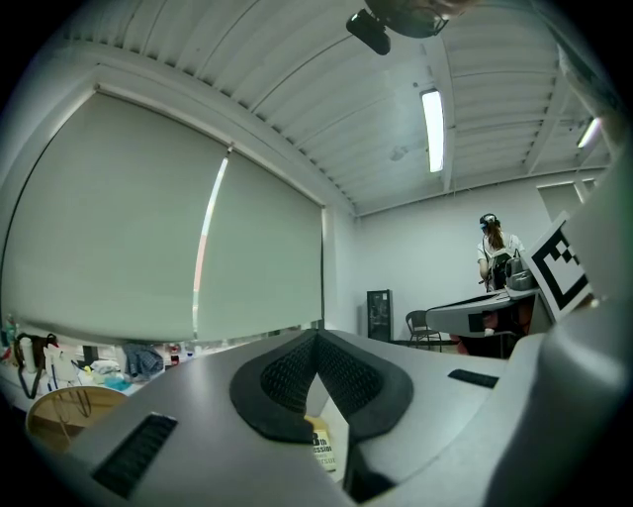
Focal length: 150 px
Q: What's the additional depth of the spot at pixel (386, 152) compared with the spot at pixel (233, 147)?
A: 39 cm.
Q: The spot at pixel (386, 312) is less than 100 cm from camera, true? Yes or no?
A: No.
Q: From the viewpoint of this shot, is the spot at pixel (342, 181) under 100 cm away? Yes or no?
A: No.
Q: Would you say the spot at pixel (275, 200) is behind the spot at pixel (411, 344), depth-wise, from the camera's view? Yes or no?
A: No.
